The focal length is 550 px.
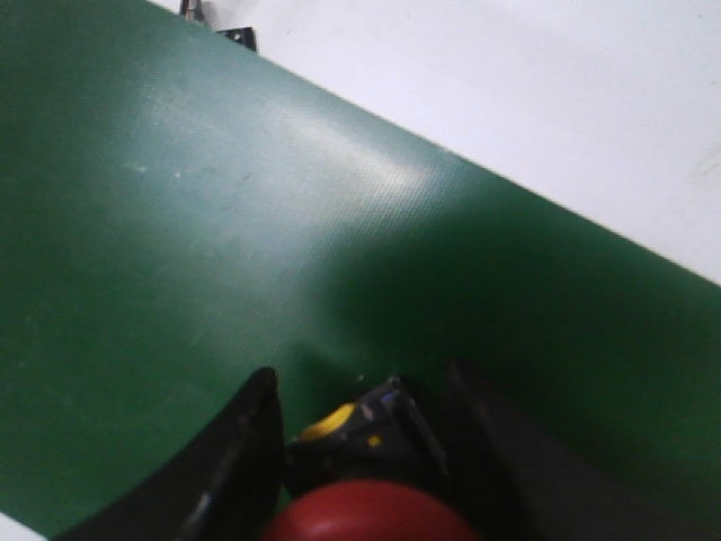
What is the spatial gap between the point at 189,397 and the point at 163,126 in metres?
0.074

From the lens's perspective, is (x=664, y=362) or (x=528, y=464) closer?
(x=528, y=464)

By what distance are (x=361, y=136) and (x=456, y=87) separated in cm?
8.7

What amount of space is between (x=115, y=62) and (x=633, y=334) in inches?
6.15

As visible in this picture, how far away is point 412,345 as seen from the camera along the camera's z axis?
0.149 metres

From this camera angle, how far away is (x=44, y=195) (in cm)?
15.4

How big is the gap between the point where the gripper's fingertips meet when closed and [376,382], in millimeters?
33

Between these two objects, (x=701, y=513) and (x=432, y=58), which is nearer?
(x=701, y=513)

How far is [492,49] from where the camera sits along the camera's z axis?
0.219 meters

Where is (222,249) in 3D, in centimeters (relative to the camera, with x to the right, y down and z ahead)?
(-3.7, -0.2, 15.2)

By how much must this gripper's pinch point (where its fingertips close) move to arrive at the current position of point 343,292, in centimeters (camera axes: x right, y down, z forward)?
(-0.7, -2.3, 3.3)

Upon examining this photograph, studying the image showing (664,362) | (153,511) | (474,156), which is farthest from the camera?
(474,156)

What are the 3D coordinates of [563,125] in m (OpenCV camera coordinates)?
(0.080, -0.051, 0.217)

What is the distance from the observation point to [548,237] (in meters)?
0.146

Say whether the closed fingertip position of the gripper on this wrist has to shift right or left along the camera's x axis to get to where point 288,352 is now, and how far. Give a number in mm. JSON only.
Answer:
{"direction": "left", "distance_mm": 21}

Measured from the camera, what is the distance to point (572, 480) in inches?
2.82

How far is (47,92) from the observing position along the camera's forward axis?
154 mm

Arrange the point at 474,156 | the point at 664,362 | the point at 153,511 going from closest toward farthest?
1. the point at 153,511
2. the point at 664,362
3. the point at 474,156

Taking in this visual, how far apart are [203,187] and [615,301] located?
0.373 feet

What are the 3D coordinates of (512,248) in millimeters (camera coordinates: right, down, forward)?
(41, -2, 147)

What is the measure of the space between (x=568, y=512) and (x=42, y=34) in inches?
6.66

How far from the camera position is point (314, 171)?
0.150 m

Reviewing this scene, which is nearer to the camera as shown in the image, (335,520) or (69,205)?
(335,520)

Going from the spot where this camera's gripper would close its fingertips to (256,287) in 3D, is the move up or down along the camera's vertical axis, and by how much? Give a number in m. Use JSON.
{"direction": "up", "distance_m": 0.024}

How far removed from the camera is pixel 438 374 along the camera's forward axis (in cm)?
14.9

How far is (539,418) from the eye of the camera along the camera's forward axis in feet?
0.484
